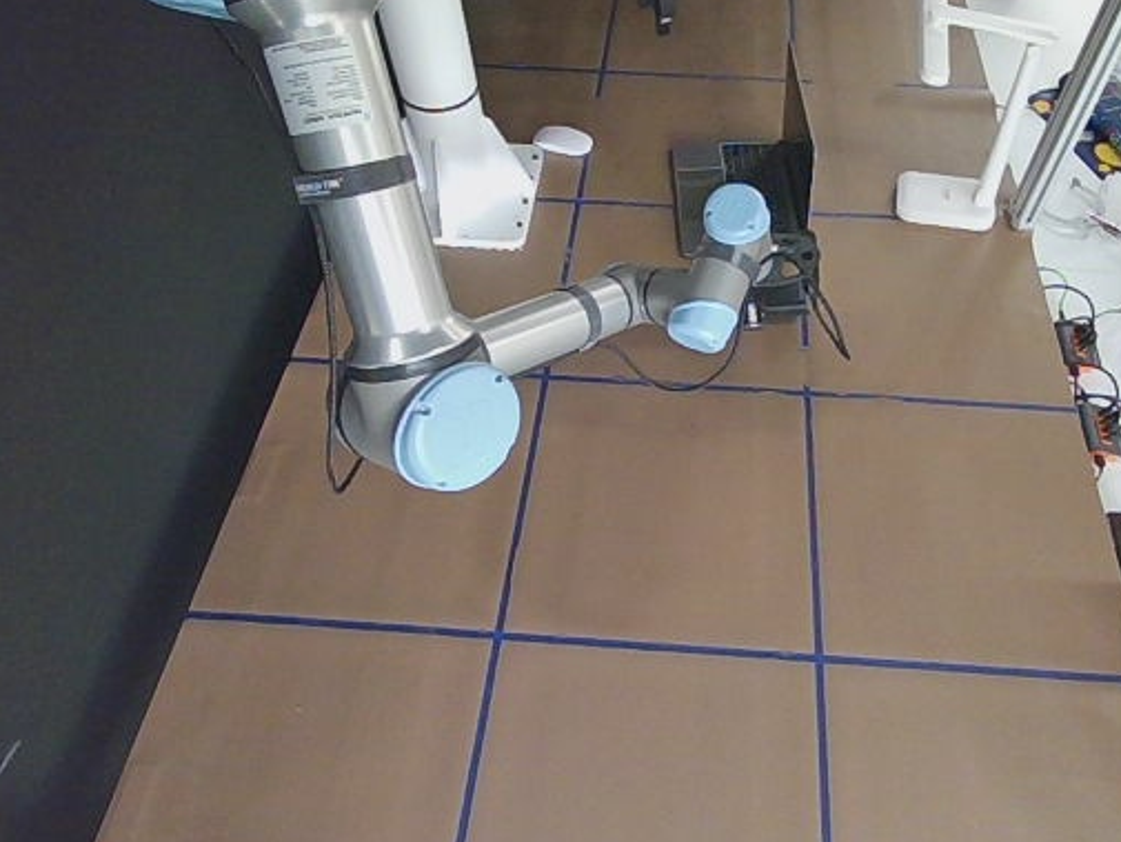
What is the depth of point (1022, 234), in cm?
142.1
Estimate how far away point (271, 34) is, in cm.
59.2
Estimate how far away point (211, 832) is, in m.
0.897
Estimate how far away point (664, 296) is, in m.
1.005
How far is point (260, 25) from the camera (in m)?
0.594
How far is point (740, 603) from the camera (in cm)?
105.0
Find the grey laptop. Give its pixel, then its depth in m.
(782, 169), 1.518 m
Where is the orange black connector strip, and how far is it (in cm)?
(1104, 423), 128.3 cm
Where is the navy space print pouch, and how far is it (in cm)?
(1117, 136), 172.4 cm
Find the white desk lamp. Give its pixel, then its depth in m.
(926, 201), 1.451 m
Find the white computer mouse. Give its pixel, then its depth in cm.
(569, 141), 154.5 cm
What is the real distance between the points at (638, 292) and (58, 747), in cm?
88.0
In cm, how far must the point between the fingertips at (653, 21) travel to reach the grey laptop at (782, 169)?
34.5
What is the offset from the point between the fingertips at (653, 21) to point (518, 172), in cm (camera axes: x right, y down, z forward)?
-23.9, 25.6, 2.1
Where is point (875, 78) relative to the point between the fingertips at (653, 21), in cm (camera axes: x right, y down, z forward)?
46.2, -1.2, 28.1
